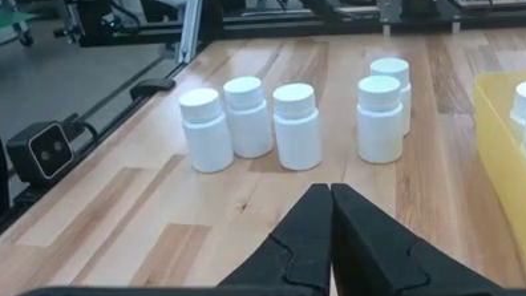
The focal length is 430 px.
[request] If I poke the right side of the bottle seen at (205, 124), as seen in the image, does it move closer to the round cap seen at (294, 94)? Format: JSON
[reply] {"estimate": "no"}
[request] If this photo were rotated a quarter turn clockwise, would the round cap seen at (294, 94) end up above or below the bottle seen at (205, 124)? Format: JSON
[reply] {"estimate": "below"}
